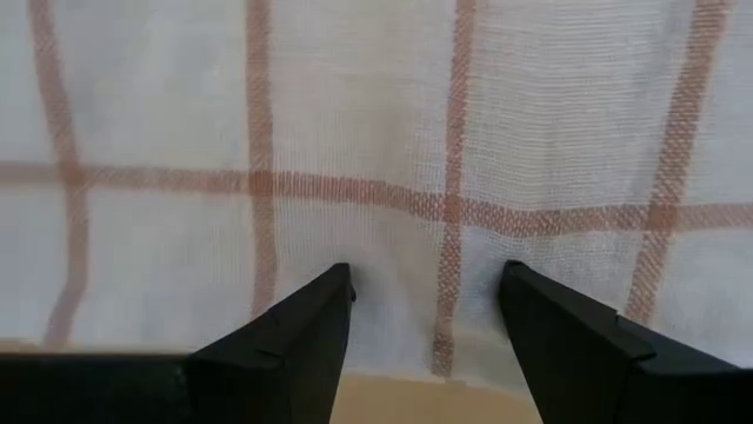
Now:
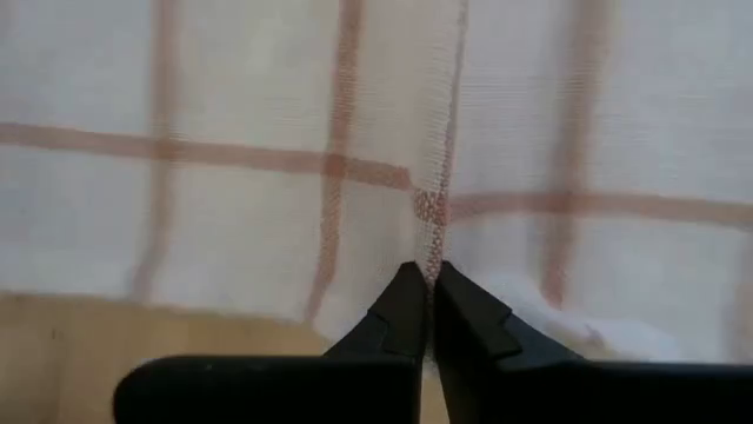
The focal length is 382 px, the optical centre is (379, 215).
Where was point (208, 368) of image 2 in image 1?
on the gripper
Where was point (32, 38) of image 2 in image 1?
out of view
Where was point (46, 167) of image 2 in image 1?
out of view
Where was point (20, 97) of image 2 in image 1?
out of view
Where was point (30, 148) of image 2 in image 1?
out of view
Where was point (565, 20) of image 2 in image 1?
out of view
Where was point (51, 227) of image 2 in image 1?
out of view
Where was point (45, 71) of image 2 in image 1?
out of view
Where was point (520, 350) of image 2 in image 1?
on the gripper
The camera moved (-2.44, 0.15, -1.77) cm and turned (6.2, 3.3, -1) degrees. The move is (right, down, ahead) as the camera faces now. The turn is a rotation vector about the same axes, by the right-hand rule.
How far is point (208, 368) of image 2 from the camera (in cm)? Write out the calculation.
Same point in image 1: it moves with the camera, so can't triangulate
Depth by eye ≈ 3.5 cm
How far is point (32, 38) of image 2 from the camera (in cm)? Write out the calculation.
Same point in image 1: out of view, so can't triangulate
Depth by eye ≈ 12.1 cm
